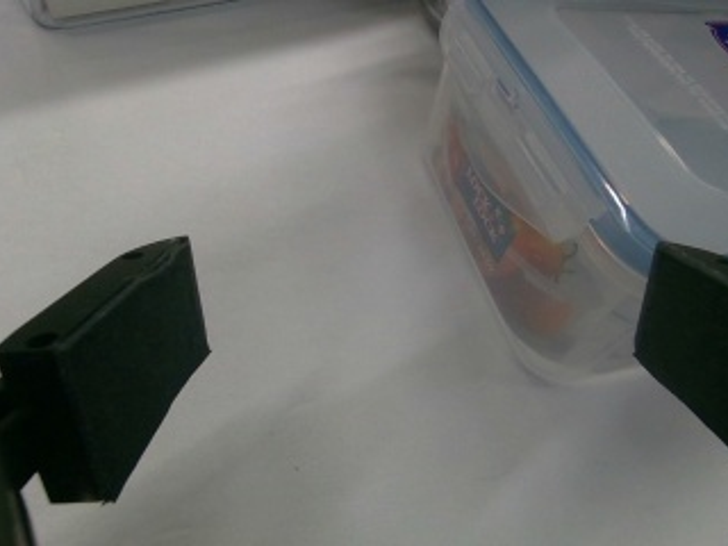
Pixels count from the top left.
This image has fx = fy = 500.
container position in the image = (x=633, y=171)
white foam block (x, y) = not in view
